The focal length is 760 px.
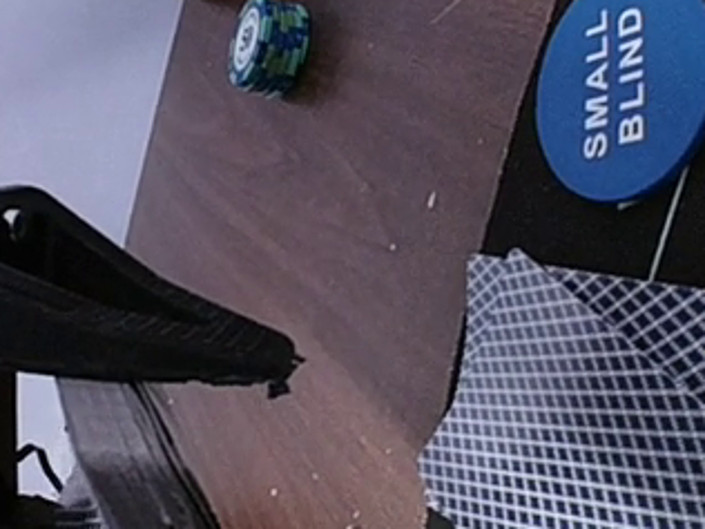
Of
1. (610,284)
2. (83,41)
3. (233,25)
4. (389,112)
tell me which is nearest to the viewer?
(610,284)

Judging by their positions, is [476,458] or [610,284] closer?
[610,284]

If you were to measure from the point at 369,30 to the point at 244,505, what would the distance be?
0.609 feet

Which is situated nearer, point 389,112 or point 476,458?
point 476,458

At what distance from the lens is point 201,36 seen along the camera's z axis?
446mm

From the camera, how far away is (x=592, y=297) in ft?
0.47

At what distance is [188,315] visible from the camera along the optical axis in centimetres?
13.7

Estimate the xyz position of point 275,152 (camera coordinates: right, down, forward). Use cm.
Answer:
(-3.2, -4.7, 31.4)

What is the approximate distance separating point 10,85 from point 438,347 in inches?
18.58

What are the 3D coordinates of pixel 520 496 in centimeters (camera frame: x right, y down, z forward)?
(3.6, 4.9, 15.3)

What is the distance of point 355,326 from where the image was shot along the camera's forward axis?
0.772ft

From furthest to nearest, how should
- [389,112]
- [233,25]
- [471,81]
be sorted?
[233,25] → [389,112] → [471,81]

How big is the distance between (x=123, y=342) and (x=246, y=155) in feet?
0.77

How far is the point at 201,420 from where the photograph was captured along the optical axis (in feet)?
1.13

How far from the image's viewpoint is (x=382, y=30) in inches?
9.65

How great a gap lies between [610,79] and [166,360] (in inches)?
3.96

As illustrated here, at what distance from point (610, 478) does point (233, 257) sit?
23.5 centimetres

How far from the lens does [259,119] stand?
33.6cm

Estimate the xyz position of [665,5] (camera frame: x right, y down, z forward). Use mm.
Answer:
(62, -47, 131)

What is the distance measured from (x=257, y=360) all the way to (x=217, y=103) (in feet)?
0.95

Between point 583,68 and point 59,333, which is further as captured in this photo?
point 583,68

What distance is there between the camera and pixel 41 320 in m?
0.11

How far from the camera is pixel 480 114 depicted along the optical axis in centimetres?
19.2
